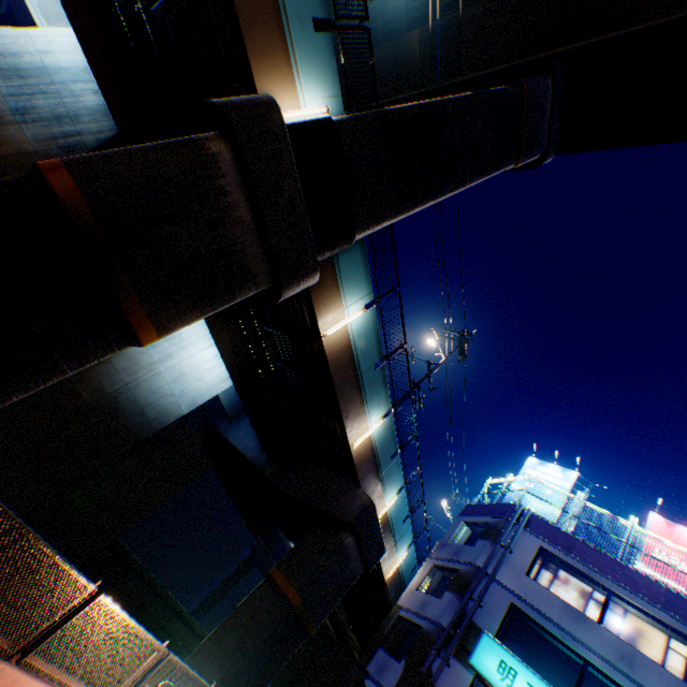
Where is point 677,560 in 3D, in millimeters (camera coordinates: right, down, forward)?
(14290, 9289, 14680)

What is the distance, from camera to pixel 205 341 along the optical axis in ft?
57.2

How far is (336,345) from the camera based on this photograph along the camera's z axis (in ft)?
37.2

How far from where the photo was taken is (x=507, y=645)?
13.8 meters

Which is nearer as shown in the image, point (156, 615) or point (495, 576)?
point (495, 576)

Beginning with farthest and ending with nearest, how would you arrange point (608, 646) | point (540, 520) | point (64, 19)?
point (540, 520) > point (608, 646) > point (64, 19)

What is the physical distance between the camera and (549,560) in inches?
627

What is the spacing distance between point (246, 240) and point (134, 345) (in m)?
3.08

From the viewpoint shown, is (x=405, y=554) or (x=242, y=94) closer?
(x=242, y=94)

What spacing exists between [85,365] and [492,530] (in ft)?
60.6

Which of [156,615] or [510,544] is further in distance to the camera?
[156,615]

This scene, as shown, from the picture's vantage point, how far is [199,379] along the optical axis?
1770 centimetres

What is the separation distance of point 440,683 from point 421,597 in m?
3.70

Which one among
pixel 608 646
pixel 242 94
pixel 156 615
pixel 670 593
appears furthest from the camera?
pixel 156 615

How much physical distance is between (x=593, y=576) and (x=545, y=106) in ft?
68.7

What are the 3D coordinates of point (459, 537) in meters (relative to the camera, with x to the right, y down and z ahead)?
(6.54, 10.88, 19.28)

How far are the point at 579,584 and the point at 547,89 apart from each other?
869 inches

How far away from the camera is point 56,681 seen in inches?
214

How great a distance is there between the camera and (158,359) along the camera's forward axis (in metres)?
16.0

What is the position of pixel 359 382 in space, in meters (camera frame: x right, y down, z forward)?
(0.57, 1.45, 12.69)

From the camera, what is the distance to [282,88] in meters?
7.95

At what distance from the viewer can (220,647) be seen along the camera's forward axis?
1123 centimetres

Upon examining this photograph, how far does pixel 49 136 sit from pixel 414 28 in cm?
1940
